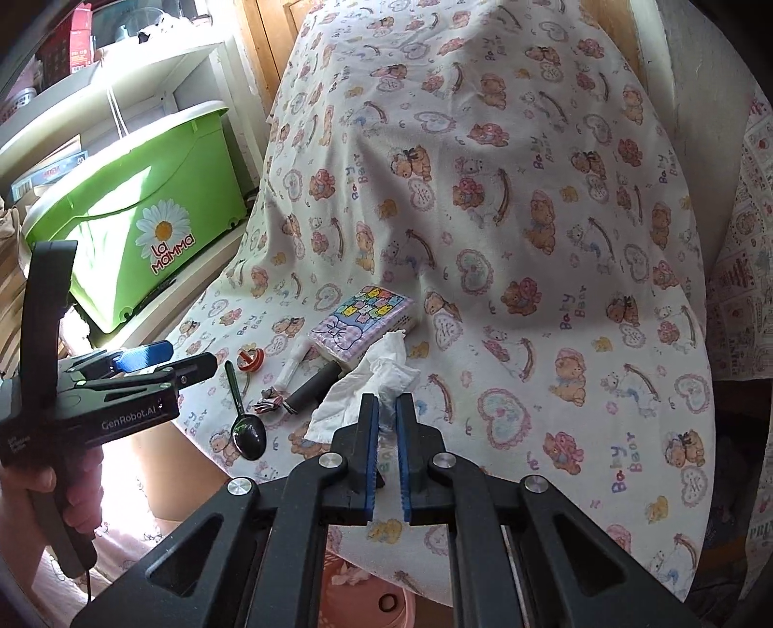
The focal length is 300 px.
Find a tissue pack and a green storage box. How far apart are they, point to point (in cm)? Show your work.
Tissue pack: pixel (374, 312), depth ~ 22.2 cm
Green storage box: pixel (154, 197), depth ~ 34.9 cm
Difference across the image ~ 43.3 cm
Depth difference = 34.9 - 22.2 = 12.7 cm
Total distance = sqrt(difference across the image**2 + depth difference**2) = sqrt(43.3**2 + 12.7**2) = 45.1 cm
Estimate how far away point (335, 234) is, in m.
0.277
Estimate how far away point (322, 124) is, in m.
0.247
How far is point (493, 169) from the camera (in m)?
0.182
